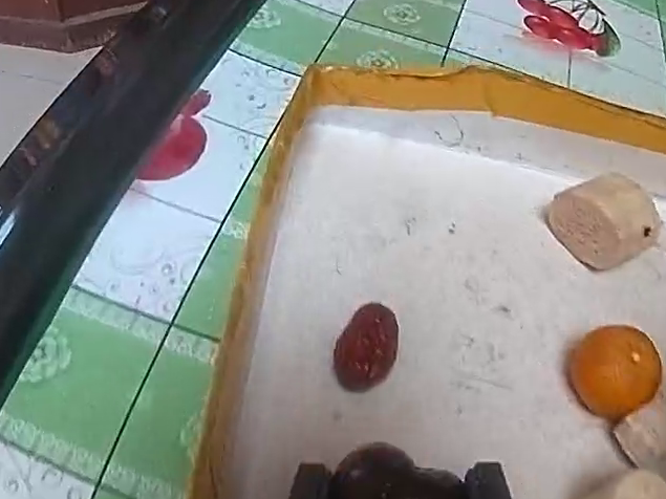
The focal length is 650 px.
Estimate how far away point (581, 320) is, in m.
0.24
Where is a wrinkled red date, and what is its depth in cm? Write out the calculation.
Location: (366, 348)
Edges: (344, 388), (391, 310)
Apparent size = √((391 − 344)² + (388 − 310)²) = 91 px
Physical size ≈ 3.0 cm
Depth = focal length × physical size ÷ apparent size = 650 × 3.0 ÷ 91 = 21.4 cm
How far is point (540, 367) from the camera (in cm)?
22.7
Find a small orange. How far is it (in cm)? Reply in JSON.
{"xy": [617, 363], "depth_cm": 20.3}
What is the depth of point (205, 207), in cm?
23.5
